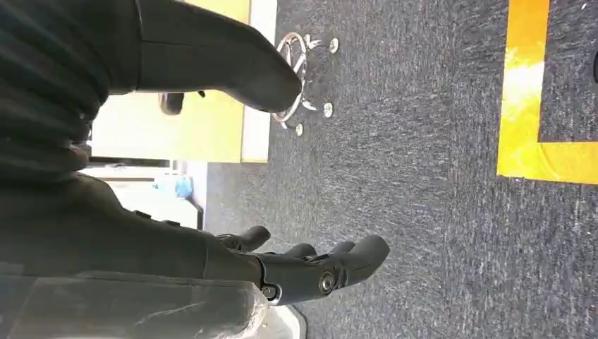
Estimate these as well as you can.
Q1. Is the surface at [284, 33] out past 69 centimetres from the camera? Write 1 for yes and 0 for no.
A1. 1

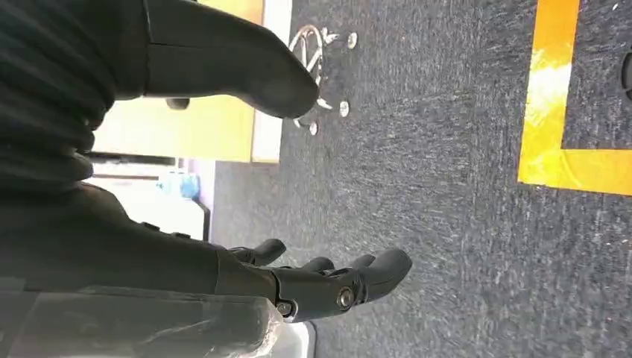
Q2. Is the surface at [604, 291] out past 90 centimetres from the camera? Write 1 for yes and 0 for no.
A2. 0

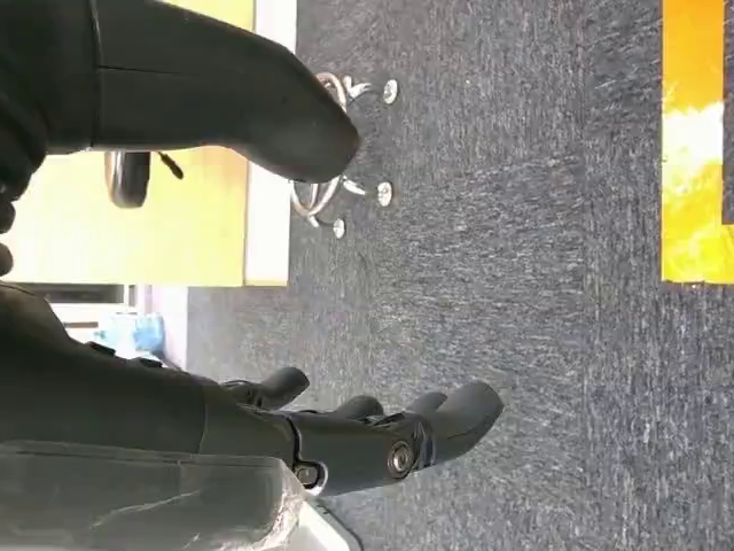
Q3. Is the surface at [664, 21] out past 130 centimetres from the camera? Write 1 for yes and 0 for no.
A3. 0

